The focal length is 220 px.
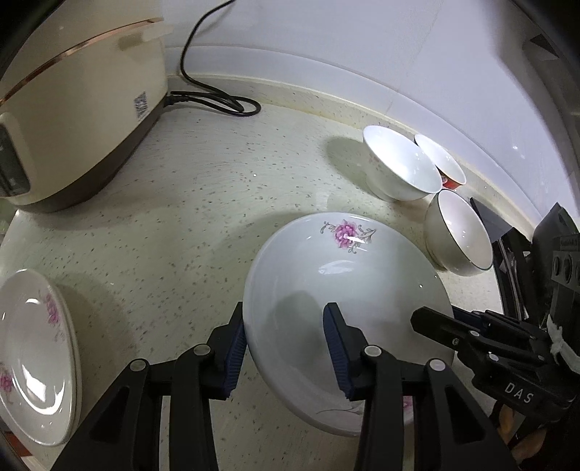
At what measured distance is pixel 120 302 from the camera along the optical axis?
13.7cm

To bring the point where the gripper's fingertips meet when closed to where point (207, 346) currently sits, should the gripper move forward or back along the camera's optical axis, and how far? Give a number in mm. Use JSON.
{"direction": "back", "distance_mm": 55}

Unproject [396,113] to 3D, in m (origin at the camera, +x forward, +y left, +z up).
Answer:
(0.315, -0.196, 0.241)

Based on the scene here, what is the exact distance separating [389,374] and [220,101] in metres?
0.35

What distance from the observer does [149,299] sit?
0.478ft

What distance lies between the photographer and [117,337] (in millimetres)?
124

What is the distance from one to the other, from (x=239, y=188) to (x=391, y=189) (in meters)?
0.16

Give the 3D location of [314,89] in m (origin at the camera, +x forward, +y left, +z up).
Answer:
(0.306, -0.045, 0.267)

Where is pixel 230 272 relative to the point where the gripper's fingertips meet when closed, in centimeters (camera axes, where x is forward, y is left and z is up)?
(4.3, 4.6, 1.5)

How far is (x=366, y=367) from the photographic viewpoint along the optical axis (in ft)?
0.23

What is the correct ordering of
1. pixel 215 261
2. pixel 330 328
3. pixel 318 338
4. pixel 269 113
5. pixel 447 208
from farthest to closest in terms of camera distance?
pixel 269 113, pixel 447 208, pixel 215 261, pixel 318 338, pixel 330 328

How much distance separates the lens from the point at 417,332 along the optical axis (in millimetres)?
136

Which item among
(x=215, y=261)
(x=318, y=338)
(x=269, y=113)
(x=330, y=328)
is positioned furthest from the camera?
(x=269, y=113)

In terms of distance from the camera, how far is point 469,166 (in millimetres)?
353

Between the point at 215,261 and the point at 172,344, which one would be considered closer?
the point at 172,344

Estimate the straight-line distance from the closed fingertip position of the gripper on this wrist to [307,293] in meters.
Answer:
0.02

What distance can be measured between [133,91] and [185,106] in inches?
6.53

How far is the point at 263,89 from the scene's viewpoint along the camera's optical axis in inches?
12.06

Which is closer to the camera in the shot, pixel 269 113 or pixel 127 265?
pixel 127 265

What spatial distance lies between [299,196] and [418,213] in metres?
0.17

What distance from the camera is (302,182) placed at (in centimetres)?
24.9

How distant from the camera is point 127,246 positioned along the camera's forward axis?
0.527ft

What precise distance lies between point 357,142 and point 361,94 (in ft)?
0.30

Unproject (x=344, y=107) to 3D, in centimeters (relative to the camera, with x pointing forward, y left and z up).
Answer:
(32.0, -9.8, 24.1)

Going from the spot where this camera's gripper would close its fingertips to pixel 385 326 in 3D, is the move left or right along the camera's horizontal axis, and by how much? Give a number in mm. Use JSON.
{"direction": "right", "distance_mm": 75}

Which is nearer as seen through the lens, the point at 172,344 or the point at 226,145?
the point at 172,344
